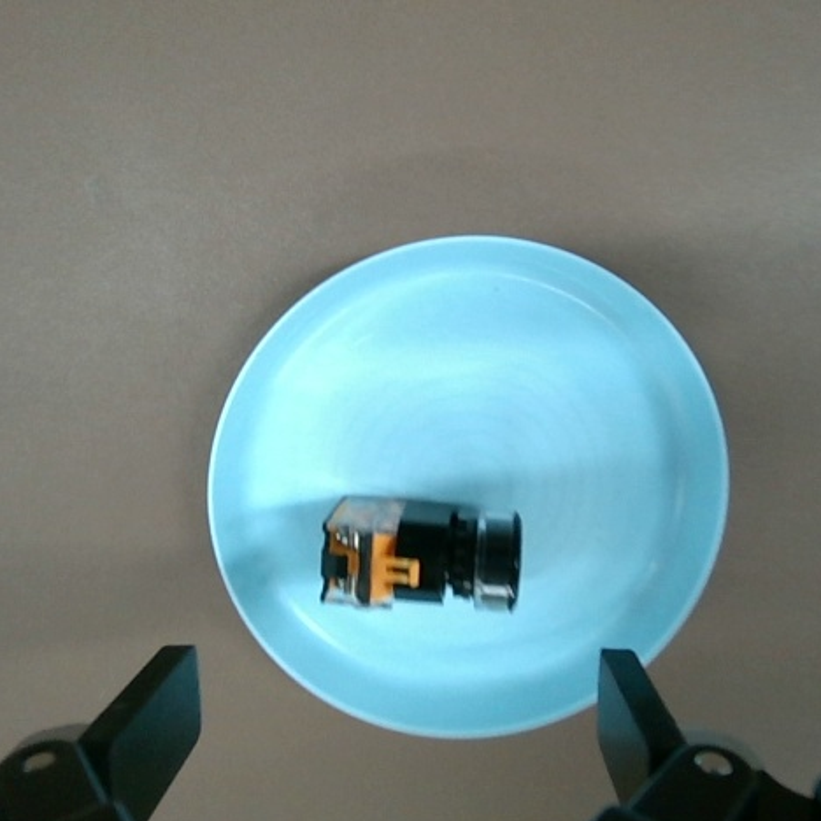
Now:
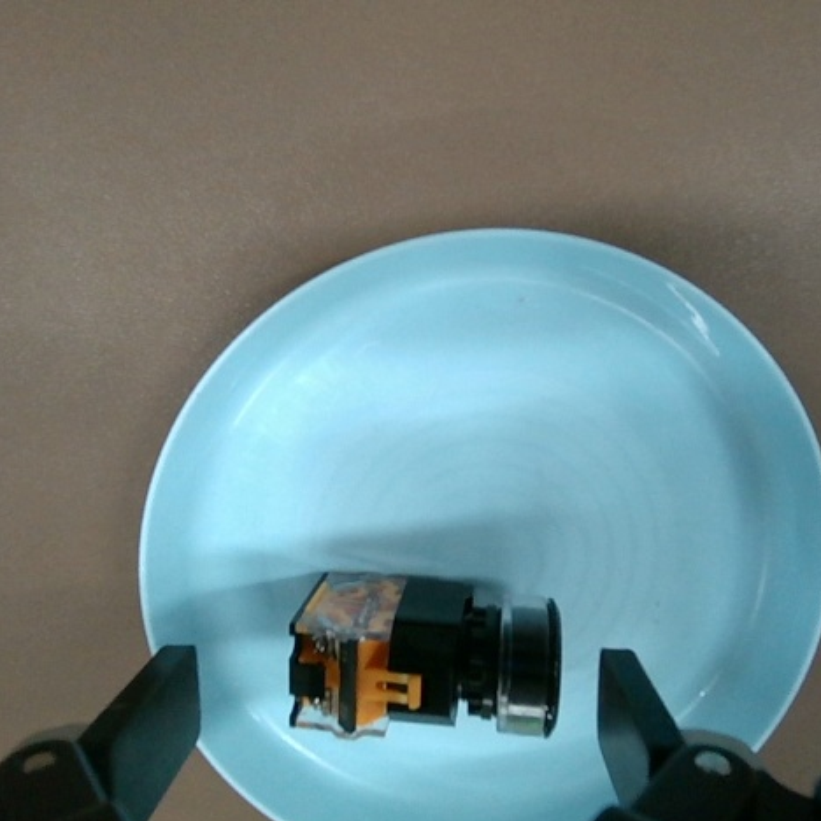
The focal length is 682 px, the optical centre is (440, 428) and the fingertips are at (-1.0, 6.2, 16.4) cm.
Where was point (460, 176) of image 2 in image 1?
[452, 196]
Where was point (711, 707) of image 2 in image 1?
[640, 605]
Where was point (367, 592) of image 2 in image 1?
[377, 507]
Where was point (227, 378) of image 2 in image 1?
[275, 345]
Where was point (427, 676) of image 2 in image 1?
[423, 562]
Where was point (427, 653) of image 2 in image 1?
[423, 548]
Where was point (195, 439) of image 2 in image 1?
[250, 392]
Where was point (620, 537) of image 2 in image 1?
[570, 473]
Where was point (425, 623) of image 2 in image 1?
[422, 526]
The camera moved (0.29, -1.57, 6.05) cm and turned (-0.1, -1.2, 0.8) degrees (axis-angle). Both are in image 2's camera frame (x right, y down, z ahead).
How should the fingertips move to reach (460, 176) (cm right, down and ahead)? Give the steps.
Same point in image 1: (452, 196)
Lens distortion: small, but the shift is too small to rely on once the turn is undone
Depth by eye ≈ 17.9 cm
Right of the camera = (x − centre x) × depth ÷ focal length = (460 − 440) × 17.9 ÷ 682 = 0.5 cm
Down from the camera = (y − centre y) × depth ÷ focal length = (176 − 428) × 17.9 ÷ 682 = -6.6 cm
From the fingertips = (right, down, depth) − fingertips = (0.5, -6.6, 17.9) − (-1.0, 6.2, 16.4) = (1.5, -12.8, 1.5) cm
If I closed now, would that point be between the fingertips? no
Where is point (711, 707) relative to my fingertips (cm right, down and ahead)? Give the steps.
Same point in image 1: (640, 605)
Lens distortion: small
Corrected for the turn = (640, 605) rotated by (0.1, 1.2, -0.8) degrees = (658, 602)
Parallax in y = 602 − 707 = -105 px
Pixels from centre = 602 − 428 = 174 px
Depth = (focal length × move down − pixels from centre × move ahead) ÷ parallax = (682 × (-1.57) − 174 × 6.05) ÷ (-105) = (-1070.74 − 1052.7) ÷ (-105) = -2123.44 ÷ (-105) = 20.2 cm
Right of the camera ≈ 8.1 cm
Down from the camera ≈ 8.4 cm
From the fingertips = (right, down, depth) − fingertips = (8.1, 8.4, 20.2) − (-1.0, 6.2, 16.4) = (9.1, 2.2, 3.8) cm
If I closed now, would that point be between the fingertips? no
